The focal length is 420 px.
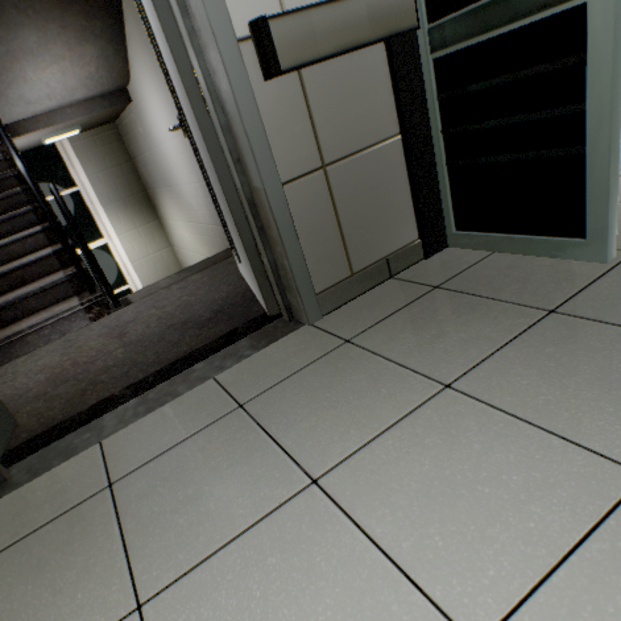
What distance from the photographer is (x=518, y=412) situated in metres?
1.13

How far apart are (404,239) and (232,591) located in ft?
5.63

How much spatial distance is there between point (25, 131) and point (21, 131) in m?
0.04

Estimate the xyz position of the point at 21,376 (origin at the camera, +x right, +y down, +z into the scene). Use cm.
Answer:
(-177, 41, 244)

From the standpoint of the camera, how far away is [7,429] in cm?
177

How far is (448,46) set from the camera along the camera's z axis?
1830 millimetres

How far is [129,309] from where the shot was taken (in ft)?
9.89

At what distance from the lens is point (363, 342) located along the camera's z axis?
167 cm

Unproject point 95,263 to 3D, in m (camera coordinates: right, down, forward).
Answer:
(-1.58, -0.34, 3.00)

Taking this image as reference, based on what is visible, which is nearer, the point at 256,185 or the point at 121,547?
the point at 121,547

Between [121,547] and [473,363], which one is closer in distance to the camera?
[121,547]

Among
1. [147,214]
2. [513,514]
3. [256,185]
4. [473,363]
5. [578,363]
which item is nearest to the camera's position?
[513,514]

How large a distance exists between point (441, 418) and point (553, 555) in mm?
431

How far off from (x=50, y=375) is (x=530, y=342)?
2.40 m

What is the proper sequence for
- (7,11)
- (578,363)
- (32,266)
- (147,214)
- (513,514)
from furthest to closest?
(147,214) → (7,11) → (32,266) → (578,363) → (513,514)

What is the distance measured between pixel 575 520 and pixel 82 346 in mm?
2663

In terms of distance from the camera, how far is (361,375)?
1469 mm

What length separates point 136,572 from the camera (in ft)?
3.20

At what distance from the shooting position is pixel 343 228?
1.95 meters

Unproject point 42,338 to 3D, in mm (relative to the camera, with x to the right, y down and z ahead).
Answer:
(-1897, 200, 2841)

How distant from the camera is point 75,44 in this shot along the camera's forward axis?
426 cm

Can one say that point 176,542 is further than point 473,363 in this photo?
No

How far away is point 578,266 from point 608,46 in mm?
713
